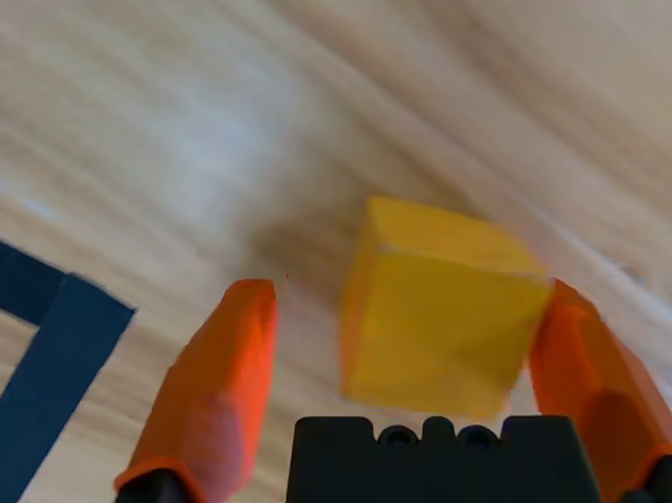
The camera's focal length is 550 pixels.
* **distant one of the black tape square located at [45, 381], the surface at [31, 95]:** black tape square located at [45, 381]
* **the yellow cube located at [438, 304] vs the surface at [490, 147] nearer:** yellow cube located at [438, 304]
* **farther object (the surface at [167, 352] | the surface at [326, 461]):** surface at [167, 352]
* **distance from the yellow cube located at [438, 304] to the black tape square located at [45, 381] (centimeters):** 12.0
